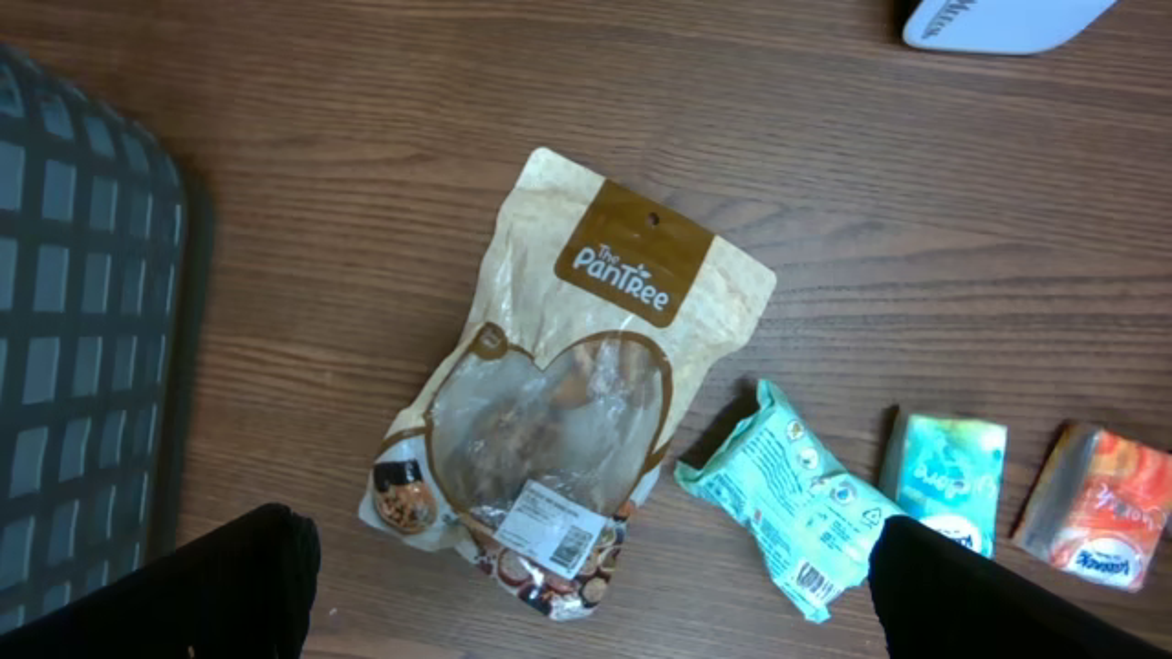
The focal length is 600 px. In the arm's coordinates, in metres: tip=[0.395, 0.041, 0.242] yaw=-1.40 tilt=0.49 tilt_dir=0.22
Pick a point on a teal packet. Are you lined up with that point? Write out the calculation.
Teal packet: pixel (812, 513)
Spot straight below the gripper: (597, 407)
Error right in the image ≈ 0.115 m
Error up in the image ≈ -0.056 m
Image right, in the arm's axes = (cos(yaw), sin(yaw)) = (cos(-1.40), sin(-1.40)) = (0.170, -0.985)
Image up, in the arm's axes = (-sin(yaw), cos(yaw)) = (0.985, 0.170)
Move = error right * image right + error up * image up = 0.115 * (0.170, -0.985) + (-0.056) * (0.985, 0.170) = (-0.036, -0.123) m
Goal = tip + move = (0.395, 0.041) + (-0.036, -0.123) = (0.359, -0.082) m
Distance to move = sqrt((-0.036)^2 + (-0.123)^2) = 0.128 m
Lined up (within 0.02 m)? 0.128 >= 0.02, so no
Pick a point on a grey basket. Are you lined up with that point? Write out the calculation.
Grey basket: pixel (92, 185)
Spot straight below the gripper: (597, 407)
Error right in the image ≈ -0.211 m
Error up in the image ≈ 0.097 m
Image right, in the arm's axes = (cos(yaw), sin(yaw)) = (cos(-1.40), sin(-1.40)) = (0.170, -0.985)
Image up, in the arm's axes = (-sin(yaw), cos(yaw)) = (0.985, 0.170)
Move = error right * image right + error up * image up = -0.211 * (0.170, -0.985) + 0.097 * (0.985, 0.170) = (0.060, 0.224) m
Goal = tip + move = (0.395, 0.041) + (0.060, 0.224) = (0.455, 0.265) m
Distance to move = sqrt(0.060^2 + 0.224^2) = 0.232 m
Lined up (within 0.02 m)? 0.232 >= 0.02, so no
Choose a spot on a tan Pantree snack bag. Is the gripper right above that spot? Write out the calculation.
Tan Pantree snack bag: pixel (619, 299)
Spot straight below the gripper: (597, 407)
Error right in the image ≈ 0.011 m
Error up in the image ≈ 0.056 m
Image right, in the arm's axes = (cos(yaw), sin(yaw)) = (cos(-1.40), sin(-1.40)) = (0.170, -0.985)
Image up, in the arm's axes = (-sin(yaw), cos(yaw)) = (0.985, 0.170)
Move = error right * image right + error up * image up = 0.011 * (0.170, -0.985) + 0.056 * (0.985, 0.170) = (0.057, -0.001) m
Goal = tip + move = (0.395, 0.041) + (0.057, -0.001) = (0.452, 0.040) m
Distance to move = sqrt(0.057^2 + (-0.001)^2) = 0.057 m
Lined up (within 0.02 m)? 0.057 >= 0.02, so no
